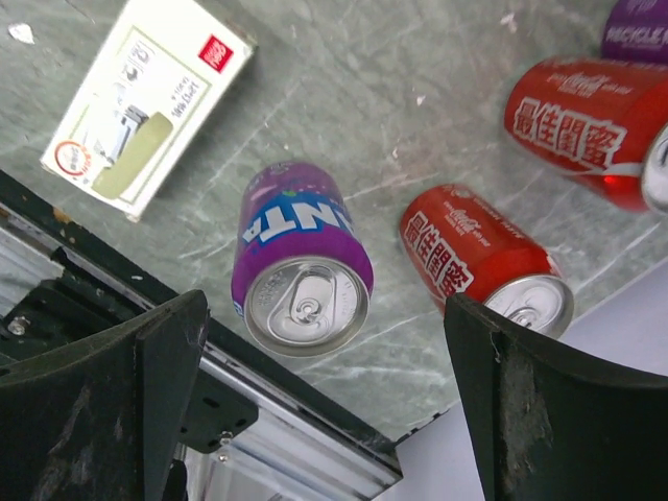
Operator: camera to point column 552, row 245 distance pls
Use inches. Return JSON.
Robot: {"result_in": 12.9}
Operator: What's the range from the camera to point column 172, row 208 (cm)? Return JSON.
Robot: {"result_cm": 26.3}
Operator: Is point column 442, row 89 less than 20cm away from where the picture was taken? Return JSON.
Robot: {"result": false}
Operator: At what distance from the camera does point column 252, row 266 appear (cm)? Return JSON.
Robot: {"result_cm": 17.2}
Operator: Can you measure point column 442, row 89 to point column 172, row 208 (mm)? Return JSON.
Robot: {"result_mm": 186}
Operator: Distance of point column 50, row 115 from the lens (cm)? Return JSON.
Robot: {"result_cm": 22.6}
